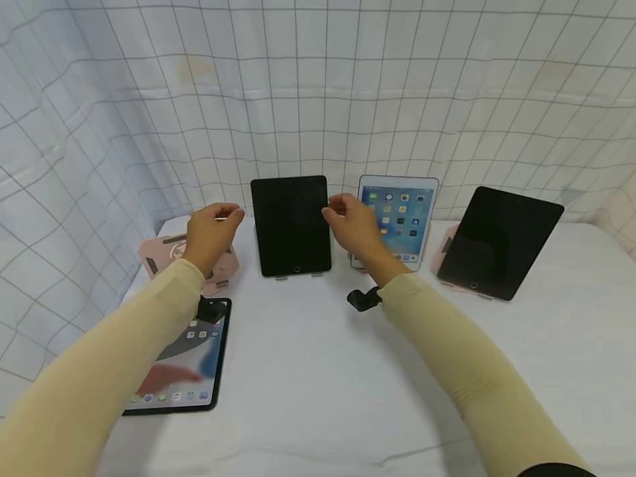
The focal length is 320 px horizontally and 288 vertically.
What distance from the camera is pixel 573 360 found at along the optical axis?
50.7 cm

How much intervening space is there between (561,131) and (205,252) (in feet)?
2.17

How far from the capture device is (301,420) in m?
0.43

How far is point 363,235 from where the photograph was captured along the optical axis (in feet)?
1.53

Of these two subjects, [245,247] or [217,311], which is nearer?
[217,311]

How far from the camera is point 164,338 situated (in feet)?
1.15

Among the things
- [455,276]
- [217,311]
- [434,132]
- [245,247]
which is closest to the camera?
[217,311]

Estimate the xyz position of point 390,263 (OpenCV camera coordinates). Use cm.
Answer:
(10.3, 4.0, 44.8)

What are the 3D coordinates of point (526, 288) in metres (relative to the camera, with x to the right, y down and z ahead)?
(0.376, 0.099, 0.570)

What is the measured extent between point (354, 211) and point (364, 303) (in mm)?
154

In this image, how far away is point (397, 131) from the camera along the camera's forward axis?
587 mm

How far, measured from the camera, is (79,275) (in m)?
0.45

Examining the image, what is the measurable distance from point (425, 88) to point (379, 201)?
219 mm

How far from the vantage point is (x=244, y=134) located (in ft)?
1.91

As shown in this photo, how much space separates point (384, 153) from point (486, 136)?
19.5 centimetres

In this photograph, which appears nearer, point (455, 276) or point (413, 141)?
point (413, 141)

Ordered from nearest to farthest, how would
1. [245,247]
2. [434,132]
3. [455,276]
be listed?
[434,132], [245,247], [455,276]

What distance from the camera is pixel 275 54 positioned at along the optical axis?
47.9 centimetres

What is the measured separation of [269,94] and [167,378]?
0.51 meters

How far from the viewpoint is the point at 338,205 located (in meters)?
0.54

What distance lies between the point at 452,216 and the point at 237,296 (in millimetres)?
519

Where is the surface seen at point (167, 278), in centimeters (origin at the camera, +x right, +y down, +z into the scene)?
(-18.2, 5.4, 38.4)
